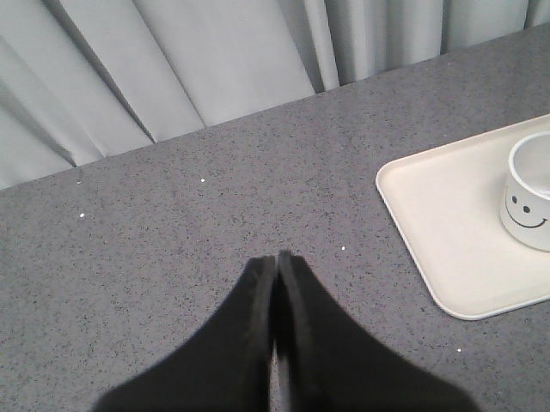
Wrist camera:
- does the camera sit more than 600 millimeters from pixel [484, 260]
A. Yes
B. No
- B
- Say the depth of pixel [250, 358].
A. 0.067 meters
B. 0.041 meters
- A
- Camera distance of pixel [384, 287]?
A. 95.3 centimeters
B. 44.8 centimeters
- B
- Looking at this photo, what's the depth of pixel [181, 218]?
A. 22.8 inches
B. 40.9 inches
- A
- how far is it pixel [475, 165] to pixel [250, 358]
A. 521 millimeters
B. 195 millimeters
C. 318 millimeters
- A
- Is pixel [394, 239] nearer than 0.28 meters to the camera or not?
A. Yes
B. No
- B
